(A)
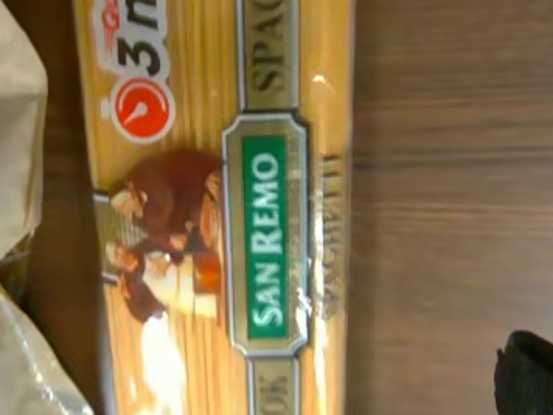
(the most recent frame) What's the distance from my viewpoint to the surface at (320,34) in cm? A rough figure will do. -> It's about 14 cm away.
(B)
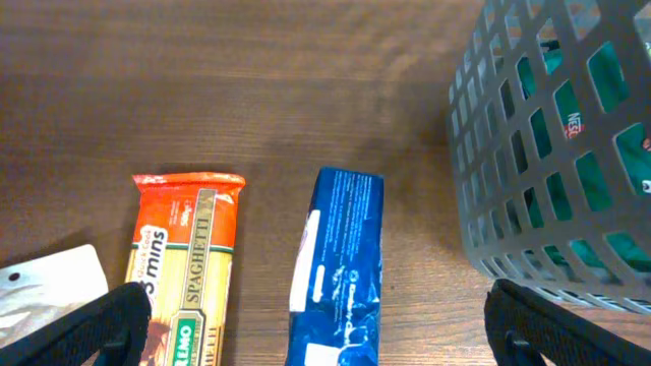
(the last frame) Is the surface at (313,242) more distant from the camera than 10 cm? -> yes
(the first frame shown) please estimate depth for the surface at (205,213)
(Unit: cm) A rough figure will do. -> I'd say 15 cm.
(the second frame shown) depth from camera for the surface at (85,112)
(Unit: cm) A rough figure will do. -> It's about 36 cm away.
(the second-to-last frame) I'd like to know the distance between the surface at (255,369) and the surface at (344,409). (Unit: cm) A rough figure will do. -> Roughly 5 cm.
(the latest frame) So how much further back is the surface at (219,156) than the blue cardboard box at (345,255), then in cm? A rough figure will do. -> About 10 cm.
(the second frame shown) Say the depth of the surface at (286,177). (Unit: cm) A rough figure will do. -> It's roughly 33 cm from the lens.
